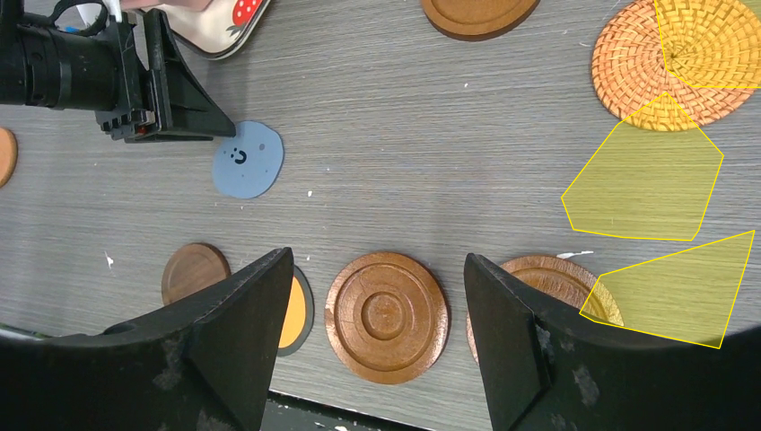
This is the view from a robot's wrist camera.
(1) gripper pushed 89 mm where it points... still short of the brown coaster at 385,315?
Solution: No.
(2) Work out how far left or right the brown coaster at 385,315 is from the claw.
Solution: 6 mm right.
